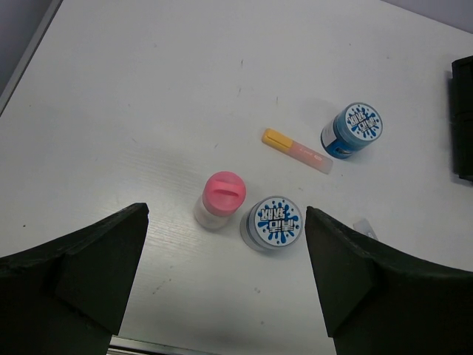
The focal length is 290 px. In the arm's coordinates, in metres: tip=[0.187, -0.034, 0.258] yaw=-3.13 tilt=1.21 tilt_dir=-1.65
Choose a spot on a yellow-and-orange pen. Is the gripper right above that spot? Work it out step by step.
Yellow-and-orange pen: at (273, 138)
Going straight down, the gripper lands at: (190, 249)
Gap right in the picture: about 0.114 m
Gap up in the picture: about 0.165 m
Picture right, in the arm's axes = (cos(yaw), sin(yaw)) = (cos(-3.13), sin(-3.13)) = (-1.000, -0.012)
Picture up, in the arm's axes = (-sin(yaw), cos(yaw)) = (0.012, -1.000)
Move = gap right * picture right + gap up * picture up = 0.114 * (-1.000, -0.012) + 0.165 * (0.012, -1.000) = (-0.112, -0.166) m
New position = tip + move = (0.187, -0.034) + (-0.112, -0.166) = (0.075, -0.200) m
Length of the move = sqrt((-0.112)^2 + (-0.166)^2) = 0.200 m
Lined up (within 0.02 m)? 0.200 >= 0.02, so no
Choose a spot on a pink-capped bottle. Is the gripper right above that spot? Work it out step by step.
Pink-capped bottle: at (224, 194)
Going straight down, the gripper lands at: (190, 249)
Gap right in the picture: about 0.022 m
Gap up in the picture: about 0.044 m
Picture right, in the arm's axes = (cos(yaw), sin(yaw)) = (cos(-3.13), sin(-3.13)) = (-1.000, -0.012)
Picture up, in the arm's axes = (-sin(yaw), cos(yaw)) = (0.012, -1.000)
Move = gap right * picture right + gap up * picture up = 0.022 * (-1.000, -0.012) + 0.044 * (0.012, -1.000) = (-0.021, -0.044) m
New position = tip + move = (0.187, -0.034) + (-0.021, -0.044) = (0.166, -0.078) m
Length of the move = sqrt((-0.021)^2 + (-0.044)^2) = 0.049 m
Lined up (within 0.02 m)? 0.049 >= 0.02, so no
